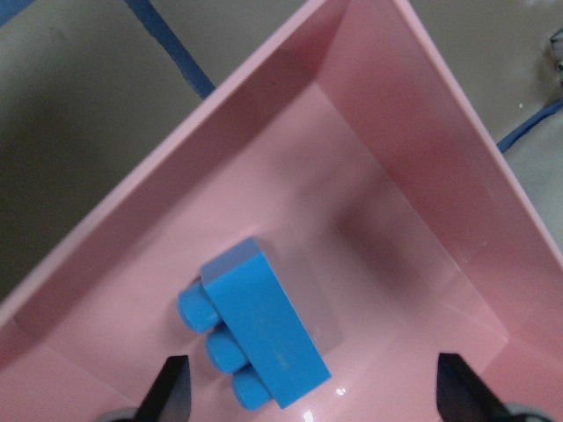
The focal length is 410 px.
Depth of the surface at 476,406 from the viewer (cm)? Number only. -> 11.5
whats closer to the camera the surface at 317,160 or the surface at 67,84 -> surface at 67,84
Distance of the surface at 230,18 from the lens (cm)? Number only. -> 23.7
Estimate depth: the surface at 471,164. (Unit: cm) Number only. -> 18.8
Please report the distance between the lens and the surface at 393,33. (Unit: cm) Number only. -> 15.8
